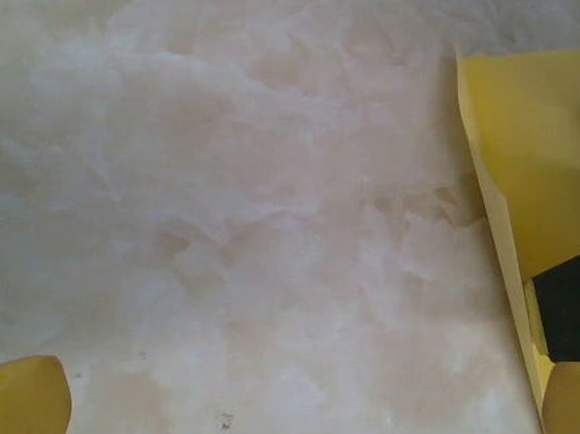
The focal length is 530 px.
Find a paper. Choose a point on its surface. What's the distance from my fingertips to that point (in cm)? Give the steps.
Where the fingertips would meet: at (306, 387), depth ≈ 9.4 cm
Paper: at (532, 122), depth ≈ 26.6 cm
Forward = object depth − fingertip depth = 26.6 − 9.4 = 17.2 cm
Right of the fingertips ≈ 11.6 cm
Down from the fingertips ≈ -7.1 cm
Total distance = √(forward² + right² + down²) = √(17.2² + 11.6² + (-7.1)²) = 21.9 cm
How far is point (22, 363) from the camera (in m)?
0.09
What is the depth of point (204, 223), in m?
0.20
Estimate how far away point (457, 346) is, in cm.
23.8
